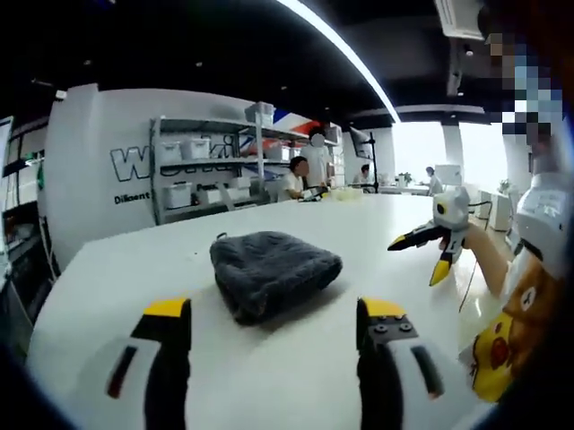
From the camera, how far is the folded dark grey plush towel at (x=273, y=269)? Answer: 271 millimeters
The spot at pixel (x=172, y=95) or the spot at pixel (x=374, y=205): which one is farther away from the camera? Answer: The spot at pixel (x=172, y=95)
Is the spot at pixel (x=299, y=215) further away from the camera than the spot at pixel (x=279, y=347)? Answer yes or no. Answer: Yes
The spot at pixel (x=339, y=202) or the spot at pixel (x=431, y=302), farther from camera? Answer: The spot at pixel (x=339, y=202)
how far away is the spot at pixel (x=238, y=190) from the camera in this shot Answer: 2716 millimeters
